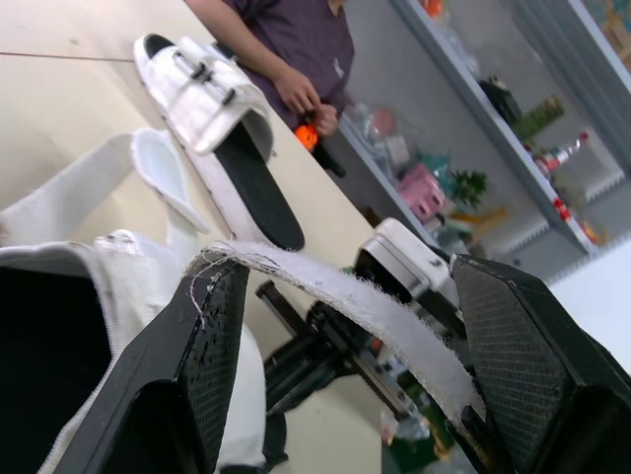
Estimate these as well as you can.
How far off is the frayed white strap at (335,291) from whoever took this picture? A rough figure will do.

80 mm

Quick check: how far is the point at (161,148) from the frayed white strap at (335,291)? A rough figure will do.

146 mm

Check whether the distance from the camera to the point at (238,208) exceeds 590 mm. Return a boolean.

false

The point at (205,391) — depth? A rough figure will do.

69 mm

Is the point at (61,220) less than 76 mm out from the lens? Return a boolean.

false

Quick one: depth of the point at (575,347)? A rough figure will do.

61 mm

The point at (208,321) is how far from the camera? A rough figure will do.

70 mm

